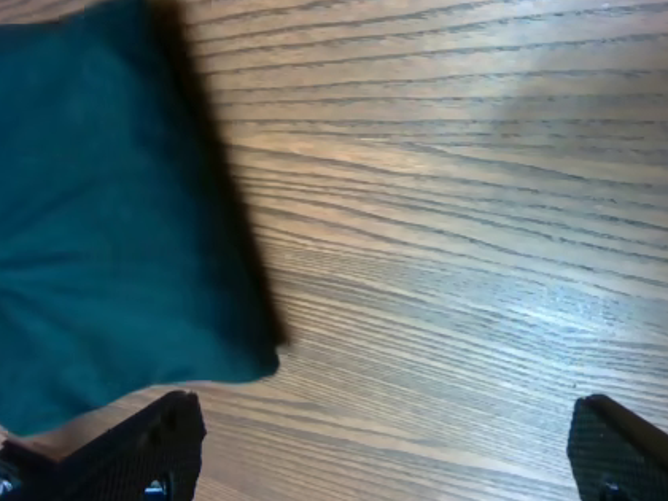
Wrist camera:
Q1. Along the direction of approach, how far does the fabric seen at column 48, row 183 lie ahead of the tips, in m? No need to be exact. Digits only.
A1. 0.16

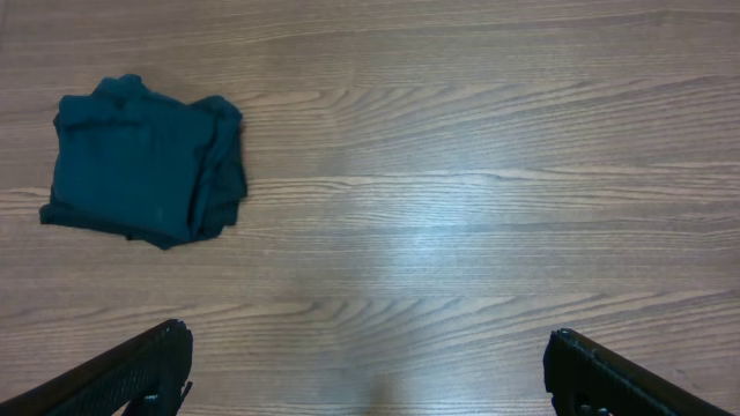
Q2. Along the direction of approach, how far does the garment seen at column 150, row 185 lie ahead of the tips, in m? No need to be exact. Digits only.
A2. 0.32

